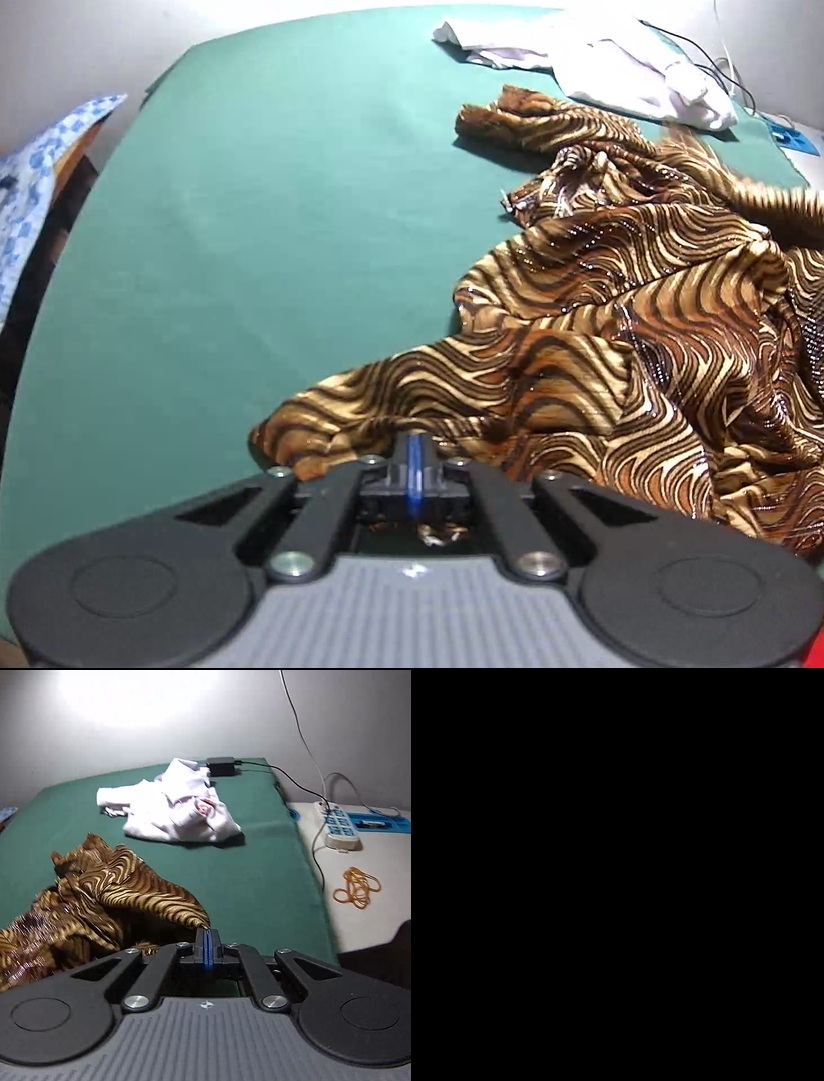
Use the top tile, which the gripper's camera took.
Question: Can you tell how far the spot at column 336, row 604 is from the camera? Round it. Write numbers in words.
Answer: Five centimetres

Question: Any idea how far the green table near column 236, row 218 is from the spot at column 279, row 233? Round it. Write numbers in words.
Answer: Five centimetres

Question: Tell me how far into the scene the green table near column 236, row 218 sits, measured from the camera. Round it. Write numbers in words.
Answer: Twenty-nine centimetres

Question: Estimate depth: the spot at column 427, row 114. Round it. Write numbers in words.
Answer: Thirty-four centimetres

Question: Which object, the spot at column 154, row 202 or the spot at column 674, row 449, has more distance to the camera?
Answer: The spot at column 154, row 202

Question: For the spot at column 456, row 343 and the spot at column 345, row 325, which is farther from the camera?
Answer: The spot at column 345, row 325

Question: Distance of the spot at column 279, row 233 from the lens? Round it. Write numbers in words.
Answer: Twenty-eight centimetres

